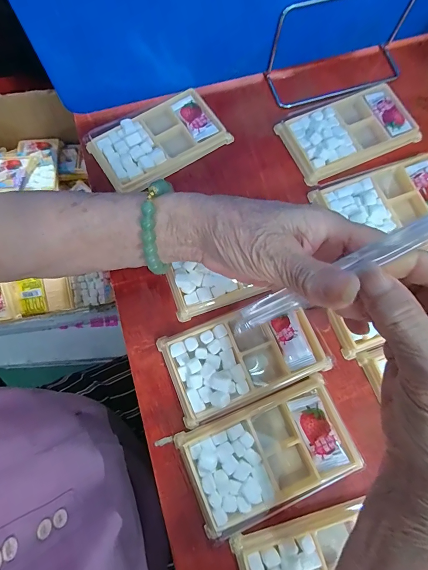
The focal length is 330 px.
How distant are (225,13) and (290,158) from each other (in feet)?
0.50

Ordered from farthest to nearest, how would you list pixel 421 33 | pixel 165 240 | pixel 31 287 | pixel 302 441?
1. pixel 31 287
2. pixel 421 33
3. pixel 302 441
4. pixel 165 240

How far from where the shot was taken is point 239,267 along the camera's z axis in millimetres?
191

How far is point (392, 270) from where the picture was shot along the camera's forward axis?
167 millimetres

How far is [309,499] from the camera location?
26.7 cm

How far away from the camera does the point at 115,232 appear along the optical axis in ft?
0.73

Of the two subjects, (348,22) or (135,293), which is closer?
(135,293)

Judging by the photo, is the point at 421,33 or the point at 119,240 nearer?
the point at 119,240

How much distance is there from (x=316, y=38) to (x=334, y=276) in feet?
1.08

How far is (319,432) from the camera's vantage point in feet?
0.89

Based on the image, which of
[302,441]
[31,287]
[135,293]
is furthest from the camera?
[31,287]

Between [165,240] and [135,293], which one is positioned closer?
[165,240]

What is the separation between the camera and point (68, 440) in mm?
283

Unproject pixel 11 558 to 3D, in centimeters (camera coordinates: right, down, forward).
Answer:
(-13.8, 18.5, 21.4)

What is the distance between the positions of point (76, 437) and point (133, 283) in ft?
0.50

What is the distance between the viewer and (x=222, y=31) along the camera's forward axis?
13.25 inches

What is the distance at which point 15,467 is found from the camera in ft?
0.76

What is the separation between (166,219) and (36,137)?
1.739ft

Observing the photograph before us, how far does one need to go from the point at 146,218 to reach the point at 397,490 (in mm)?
204

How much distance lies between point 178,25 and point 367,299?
327 mm

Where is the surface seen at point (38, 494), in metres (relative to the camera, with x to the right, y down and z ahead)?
(-0.135, 0.161, 0.244)

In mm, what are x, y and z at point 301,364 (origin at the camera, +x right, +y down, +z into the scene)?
(76, 70, 289)

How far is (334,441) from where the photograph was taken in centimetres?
26.8
